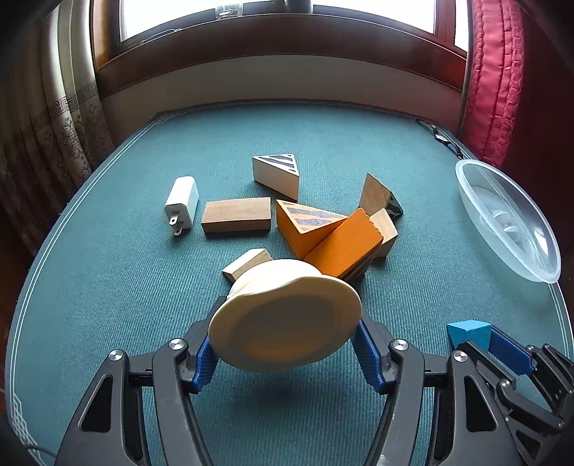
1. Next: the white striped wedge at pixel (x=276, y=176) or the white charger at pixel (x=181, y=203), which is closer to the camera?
The white charger
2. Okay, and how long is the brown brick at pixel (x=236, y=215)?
About 6.1 centimeters
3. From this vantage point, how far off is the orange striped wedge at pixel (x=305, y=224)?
About 15.3 centimeters
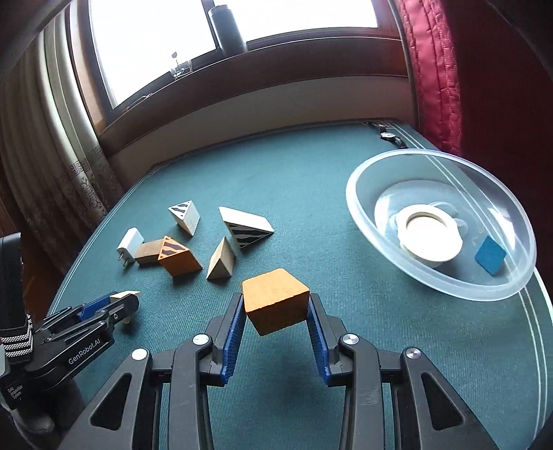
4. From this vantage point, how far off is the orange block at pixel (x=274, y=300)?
About 10.1 centimeters
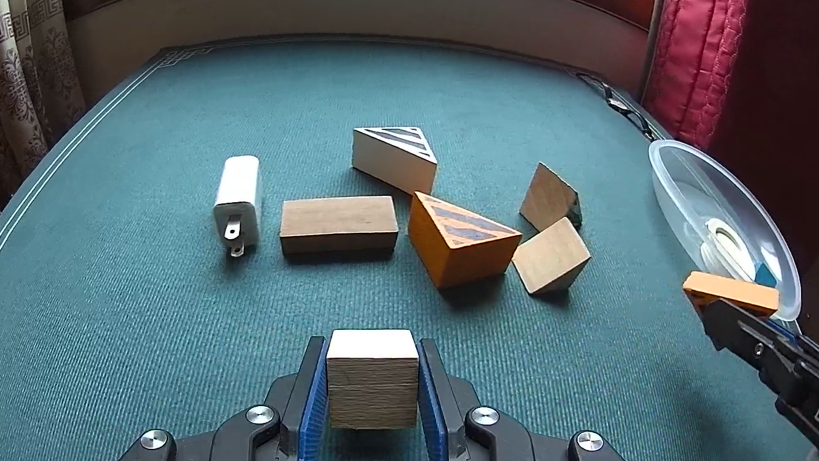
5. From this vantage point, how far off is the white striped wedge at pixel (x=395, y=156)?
About 20.9 centimeters
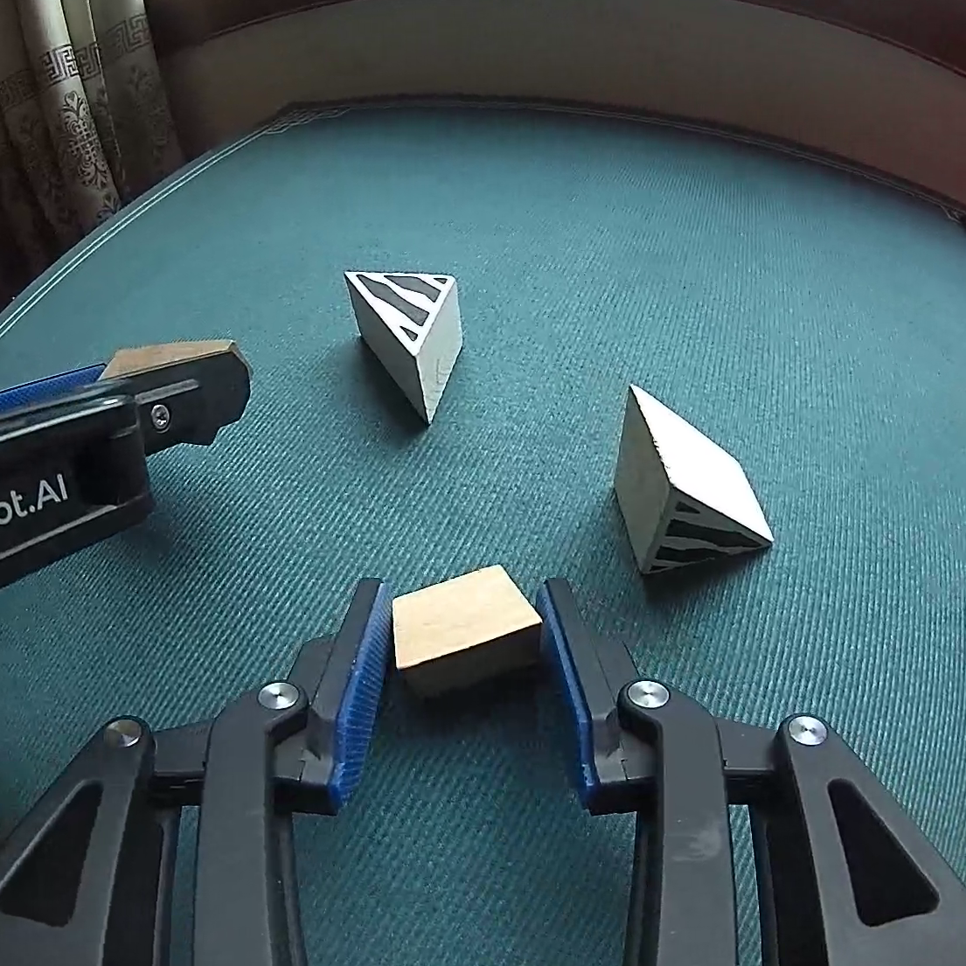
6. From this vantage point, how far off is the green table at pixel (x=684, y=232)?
About 24.4 centimeters
